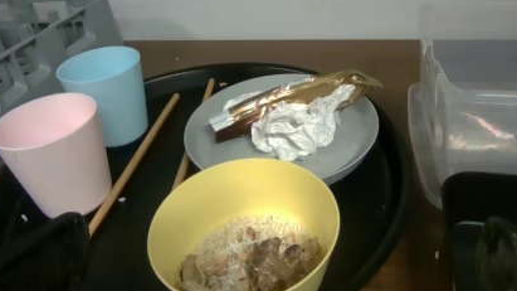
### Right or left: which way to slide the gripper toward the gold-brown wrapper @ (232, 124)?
Left.

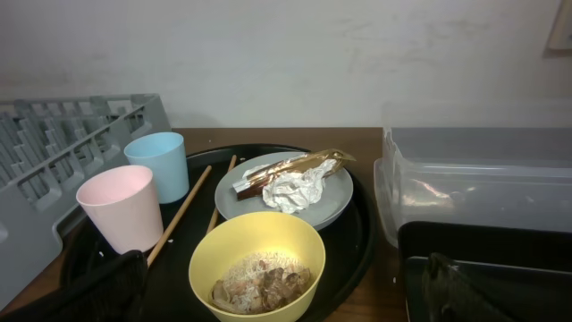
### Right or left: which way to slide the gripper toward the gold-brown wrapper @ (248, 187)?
Left.

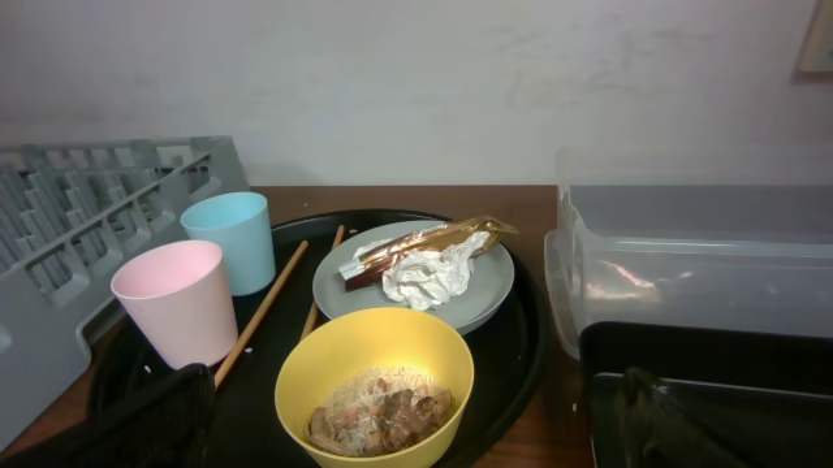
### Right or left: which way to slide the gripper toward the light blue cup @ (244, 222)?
Left.

